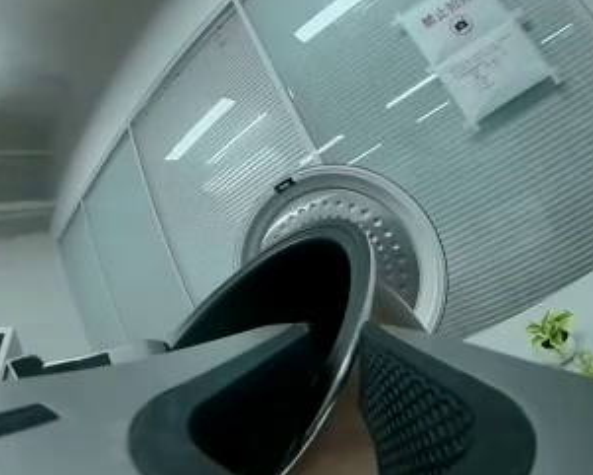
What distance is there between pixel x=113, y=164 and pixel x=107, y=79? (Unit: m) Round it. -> 0.7 m.
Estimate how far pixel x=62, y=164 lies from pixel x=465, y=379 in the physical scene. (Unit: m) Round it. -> 3.5 m.
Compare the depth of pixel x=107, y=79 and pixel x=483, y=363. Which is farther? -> Pixel x=107, y=79.
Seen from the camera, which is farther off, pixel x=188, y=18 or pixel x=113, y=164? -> Pixel x=113, y=164.
